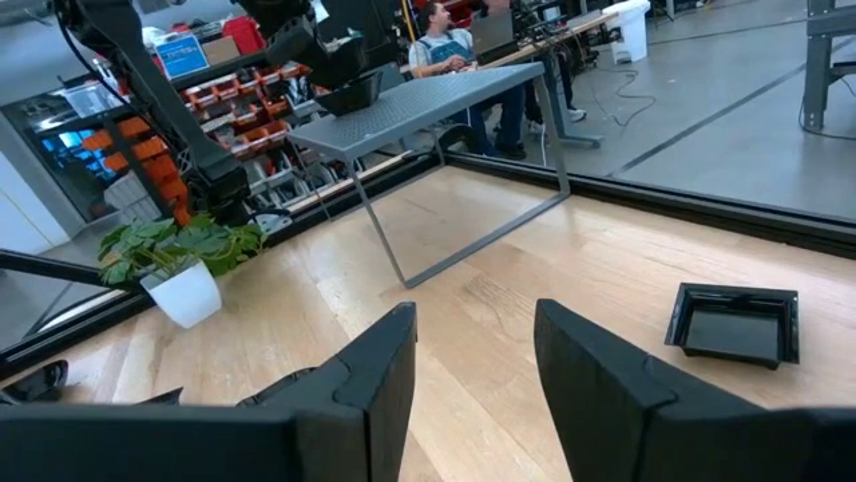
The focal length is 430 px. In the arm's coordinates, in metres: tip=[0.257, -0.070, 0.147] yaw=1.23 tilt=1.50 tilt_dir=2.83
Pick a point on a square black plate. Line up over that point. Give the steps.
Square black plate: at (736, 323)
Going straight down, the gripper lands: below the image
Error right in the image ≈ 0.135 m
Error up in the image ≈ 0.130 m
Image right, in the arm's axes = (cos(yaw), sin(yaw)) = (cos(1.23), sin(1.23)) = (0.334, 0.942)
Image up, in the arm's axes = (-sin(yaw), cos(yaw)) = (-0.942, 0.334)
Move = error right × image right + error up × image up = 0.135 × (0.334, 0.942) + 0.130 × (-0.942, 0.334) = (-0.077, 0.171) m
Goal = tip + move = (0.257, -0.070) + (-0.077, 0.171) = (0.180, 0.101) m
Distance to move = √((-0.077)² + 0.171²) = 0.188 m
Lined up before the move (within 0.02 m)? 0.188 ≥ 0.02, so no
